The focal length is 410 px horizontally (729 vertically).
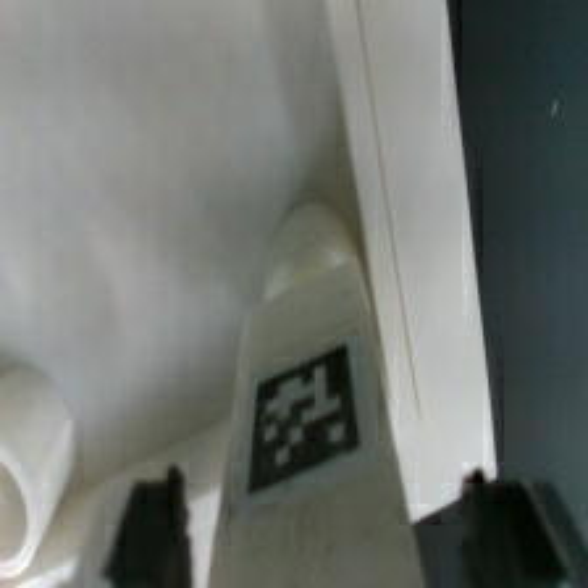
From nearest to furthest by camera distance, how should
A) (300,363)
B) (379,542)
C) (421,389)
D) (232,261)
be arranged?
(379,542) < (300,363) < (421,389) < (232,261)

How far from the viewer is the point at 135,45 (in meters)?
0.13

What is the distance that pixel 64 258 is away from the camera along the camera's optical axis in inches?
5.81

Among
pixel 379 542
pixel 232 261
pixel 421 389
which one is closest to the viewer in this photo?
pixel 379 542

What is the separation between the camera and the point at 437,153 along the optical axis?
0.11 meters

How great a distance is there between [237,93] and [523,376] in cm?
11.9

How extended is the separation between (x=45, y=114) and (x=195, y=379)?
71 mm

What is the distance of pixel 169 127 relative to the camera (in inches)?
5.42

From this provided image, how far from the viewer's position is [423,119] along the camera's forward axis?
11.0 cm

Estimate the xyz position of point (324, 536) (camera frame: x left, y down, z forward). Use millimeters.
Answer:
(-4, 21, 63)

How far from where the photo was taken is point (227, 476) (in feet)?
0.26

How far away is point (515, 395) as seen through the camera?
158mm

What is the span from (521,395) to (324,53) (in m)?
0.10

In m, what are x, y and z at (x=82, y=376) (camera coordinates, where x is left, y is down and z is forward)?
(0.081, 0.019, 0.157)

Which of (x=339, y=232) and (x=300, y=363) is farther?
(x=339, y=232)

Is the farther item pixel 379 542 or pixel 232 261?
pixel 232 261

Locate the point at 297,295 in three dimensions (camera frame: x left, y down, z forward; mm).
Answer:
(0, 1, 105)

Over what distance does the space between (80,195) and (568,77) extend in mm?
163

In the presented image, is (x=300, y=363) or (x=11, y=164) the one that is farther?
(x=11, y=164)

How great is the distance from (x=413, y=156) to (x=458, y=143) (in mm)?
12

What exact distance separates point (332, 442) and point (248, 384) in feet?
0.08

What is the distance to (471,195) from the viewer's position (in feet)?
0.47

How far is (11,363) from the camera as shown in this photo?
15.6 cm
